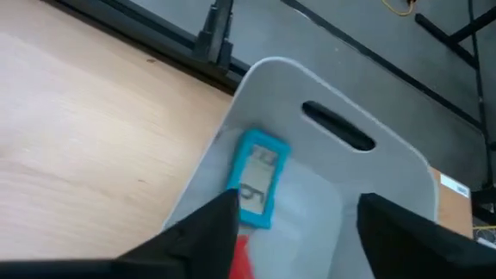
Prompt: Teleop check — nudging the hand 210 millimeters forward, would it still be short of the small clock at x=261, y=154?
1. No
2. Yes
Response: 1

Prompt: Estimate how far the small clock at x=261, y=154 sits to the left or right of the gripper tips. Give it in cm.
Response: left by 2.0 centimeters

